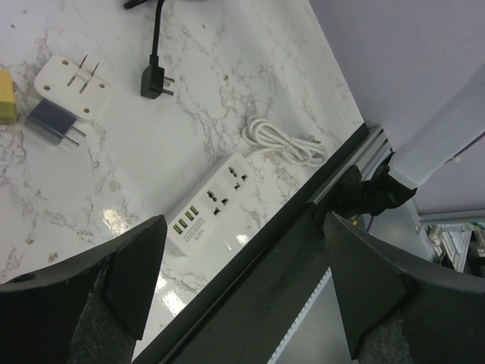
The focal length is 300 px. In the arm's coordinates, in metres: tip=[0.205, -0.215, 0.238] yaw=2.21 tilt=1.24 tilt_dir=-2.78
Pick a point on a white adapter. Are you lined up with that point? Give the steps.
White adapter: pixel (74, 86)
Spot straight below the gripper: (117, 243)
Gap right in the image ≈ -0.066 m
Gap up in the image ≈ 0.159 m
Image right, in the arm's axes = (cos(yaw), sin(yaw)) = (cos(2.21), sin(2.21)) = (-0.597, 0.803)
Image up, in the arm's axes = (-sin(yaw), cos(yaw)) = (-0.803, -0.597)
Move = gap right × image right + gap up × image up = -0.066 × (-0.597, 0.803) + 0.159 × (-0.803, -0.597) = (-0.088, -0.148) m
Goal = tip + move = (0.205, -0.215) + (-0.088, -0.148) = (0.117, -0.363) m
Length of the move = √((-0.088)² + (-0.148)²) = 0.172 m
Lined up (within 0.02 m)? 0.172 ≥ 0.02, so no
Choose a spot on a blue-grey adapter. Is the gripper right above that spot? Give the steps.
Blue-grey adapter: pixel (53, 125)
Spot straight below the gripper: (117, 243)
Gap right in the image ≈ -0.078 m
Gap up in the image ≈ 0.106 m
Image right, in the arm's axes = (cos(yaw), sin(yaw)) = (cos(2.21), sin(2.21)) = (-0.597, 0.803)
Image up, in the arm's axes = (-sin(yaw), cos(yaw)) = (-0.803, -0.597)
Move = gap right × image right + gap up × image up = -0.078 × (-0.597, 0.803) + 0.106 × (-0.803, -0.597) = (-0.039, -0.126) m
Goal = tip + move = (0.205, -0.215) + (-0.039, -0.126) = (0.166, -0.341) m
Length of the move = √((-0.039)² + (-0.126)²) = 0.132 m
Lined up (within 0.02 m)? 0.132 ≥ 0.02, so no
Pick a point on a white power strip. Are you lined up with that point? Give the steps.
White power strip: pixel (216, 208)
Spot straight below the gripper: (117, 243)
Gap right in the image ≈ 0.113 m
Gap up in the image ≈ 0.047 m
Image right, in the arm's axes = (cos(yaw), sin(yaw)) = (cos(2.21), sin(2.21)) = (-0.597, 0.803)
Image up, in the arm's axes = (-sin(yaw), cos(yaw)) = (-0.803, -0.597)
Move = gap right × image right + gap up × image up = 0.113 × (-0.597, 0.803) + 0.047 × (-0.803, -0.597) = (-0.105, 0.063) m
Goal = tip + move = (0.205, -0.215) + (-0.105, 0.063) = (0.100, -0.152) m
Length of the move = √((-0.105)² + 0.063²) = 0.122 m
Lined up (within 0.02 m)? 0.122 ≥ 0.02, so no
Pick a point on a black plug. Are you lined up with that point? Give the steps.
Black plug: pixel (155, 83)
Spot straight below the gripper: (117, 243)
Gap right in the image ≈ 0.014 m
Gap up in the image ≈ 0.186 m
Image right, in the arm's axes = (cos(yaw), sin(yaw)) = (cos(2.21), sin(2.21)) = (-0.597, 0.803)
Image up, in the arm's axes = (-sin(yaw), cos(yaw)) = (-0.803, -0.597)
Move = gap right × image right + gap up × image up = 0.014 × (-0.597, 0.803) + 0.186 × (-0.803, -0.597) = (-0.158, -0.100) m
Goal = tip + move = (0.205, -0.215) + (-0.158, -0.100) = (0.047, -0.315) m
Length of the move = √((-0.158)² + (-0.100)²) = 0.187 m
Lined up (within 0.02 m)? 0.187 ≥ 0.02, so no
